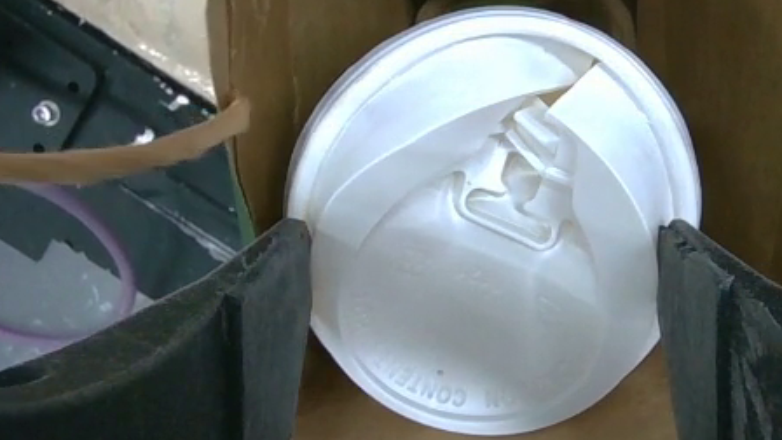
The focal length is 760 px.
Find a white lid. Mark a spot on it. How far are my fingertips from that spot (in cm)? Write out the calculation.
Where the fingertips would meet: pixel (485, 236), depth: about 15.0 cm
White lid: pixel (493, 171), depth: about 14.6 cm
Forward = object depth - fingertip depth = 14.6 - 15.0 = -0.4 cm
Right of the fingertips: about 0.1 cm
Down from the fingertips: about -1.3 cm
Straight-line distance = sqrt(forward^2 + right^2 + down^2) = sqrt((-0.4)^2 + 0.1^2 + (-1.3)^2) = 1.4 cm
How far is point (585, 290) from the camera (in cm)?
15.2
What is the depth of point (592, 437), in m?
0.173
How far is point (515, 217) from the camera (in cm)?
14.8
